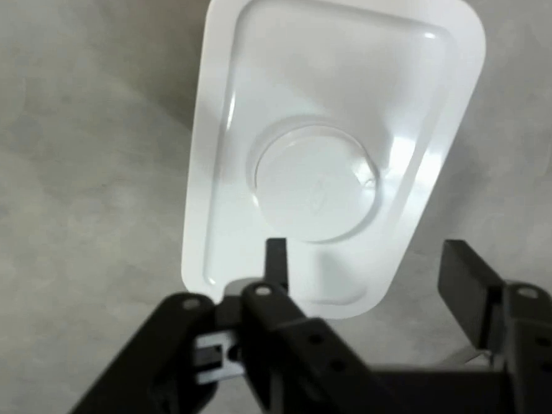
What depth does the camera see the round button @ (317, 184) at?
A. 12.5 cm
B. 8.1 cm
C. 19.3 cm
C.

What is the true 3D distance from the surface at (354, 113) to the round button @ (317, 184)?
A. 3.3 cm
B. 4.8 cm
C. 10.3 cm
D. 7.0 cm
A.

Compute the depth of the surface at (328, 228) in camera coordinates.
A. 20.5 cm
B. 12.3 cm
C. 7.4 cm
A.

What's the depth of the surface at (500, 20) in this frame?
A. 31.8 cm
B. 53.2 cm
A.

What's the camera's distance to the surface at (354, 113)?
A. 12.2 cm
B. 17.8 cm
B.

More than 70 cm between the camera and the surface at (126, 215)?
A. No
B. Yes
A.

